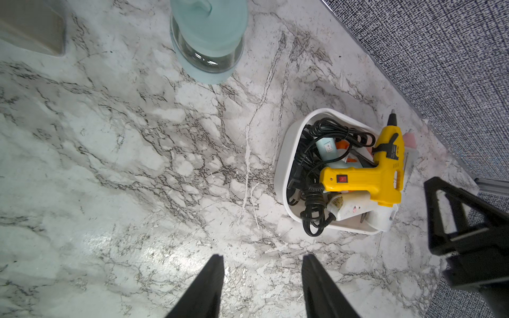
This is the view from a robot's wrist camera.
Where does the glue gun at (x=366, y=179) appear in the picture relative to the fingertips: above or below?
The glue gun at (x=366, y=179) appears above the fingertips in the picture.

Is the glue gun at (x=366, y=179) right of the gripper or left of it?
Right, as far as I can tell.

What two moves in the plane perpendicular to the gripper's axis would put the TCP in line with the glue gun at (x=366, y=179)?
It's 13.6 centimetres to the right and 3.3 centimetres down.

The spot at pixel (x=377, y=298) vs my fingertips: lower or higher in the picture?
The spot at pixel (x=377, y=298) is lower in the picture.

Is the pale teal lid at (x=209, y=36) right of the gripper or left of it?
Left, as far as I can tell.

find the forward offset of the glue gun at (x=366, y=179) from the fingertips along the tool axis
Close to 13.2 centimetres.

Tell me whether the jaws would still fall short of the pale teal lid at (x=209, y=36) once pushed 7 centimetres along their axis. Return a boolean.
True

